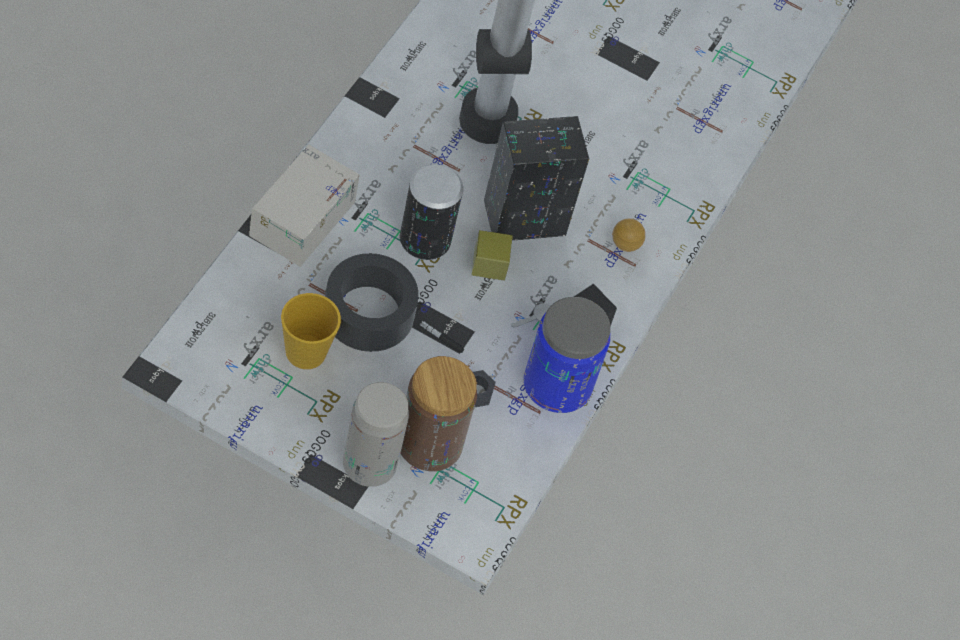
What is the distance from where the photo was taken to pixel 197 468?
11.290ft

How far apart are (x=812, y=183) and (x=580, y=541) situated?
82.4 cm

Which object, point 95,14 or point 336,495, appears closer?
point 336,495

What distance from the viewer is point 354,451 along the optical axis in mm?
2638

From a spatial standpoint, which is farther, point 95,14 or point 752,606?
point 95,14

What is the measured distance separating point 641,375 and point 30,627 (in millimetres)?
1035

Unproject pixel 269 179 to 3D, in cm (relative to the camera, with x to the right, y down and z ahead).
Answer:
(-34.5, -23.0, 374.2)

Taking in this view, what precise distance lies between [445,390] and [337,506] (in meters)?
0.21

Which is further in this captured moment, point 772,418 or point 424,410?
point 772,418

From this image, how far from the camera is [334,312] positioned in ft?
8.96

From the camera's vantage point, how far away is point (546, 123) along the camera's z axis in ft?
9.20

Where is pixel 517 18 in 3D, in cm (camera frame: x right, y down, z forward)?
(4.6, -36.8, 279.1)

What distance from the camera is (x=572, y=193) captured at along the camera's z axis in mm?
2844

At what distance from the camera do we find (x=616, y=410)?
11.809ft

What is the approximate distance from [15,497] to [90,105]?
734mm

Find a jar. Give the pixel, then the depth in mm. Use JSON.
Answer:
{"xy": [375, 434], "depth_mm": 2587}

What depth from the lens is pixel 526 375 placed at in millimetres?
2776

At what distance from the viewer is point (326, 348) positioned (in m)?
2.73
